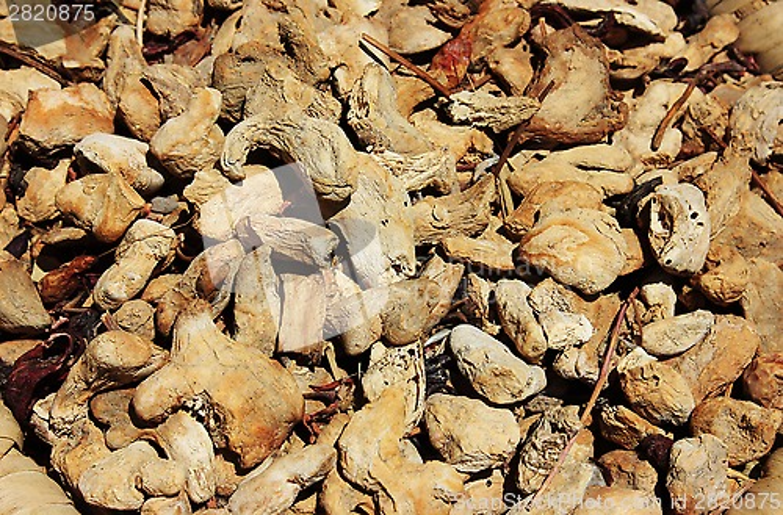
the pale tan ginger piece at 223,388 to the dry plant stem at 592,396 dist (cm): 10.7
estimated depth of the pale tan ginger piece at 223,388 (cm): 34.9
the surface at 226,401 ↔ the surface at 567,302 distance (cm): 10.5
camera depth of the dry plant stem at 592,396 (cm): 36.9
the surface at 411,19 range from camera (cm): 41.9
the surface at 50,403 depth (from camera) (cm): 36.5
